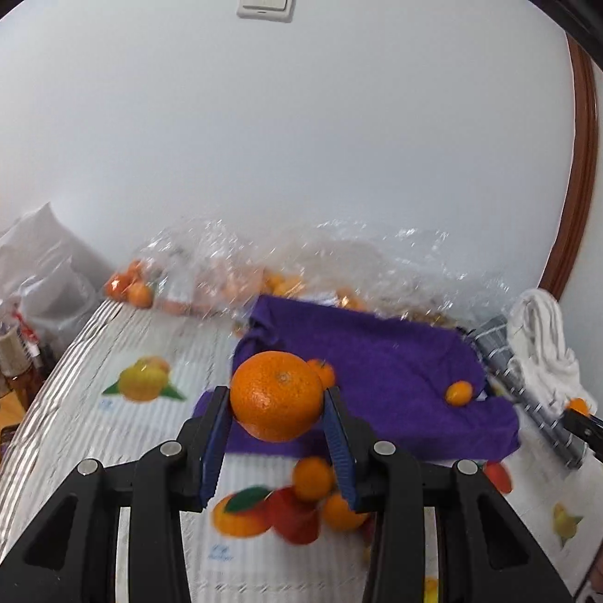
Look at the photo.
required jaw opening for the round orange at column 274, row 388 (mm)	39
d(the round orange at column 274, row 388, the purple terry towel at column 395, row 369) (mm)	292
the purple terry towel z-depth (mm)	352
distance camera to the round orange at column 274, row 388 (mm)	109
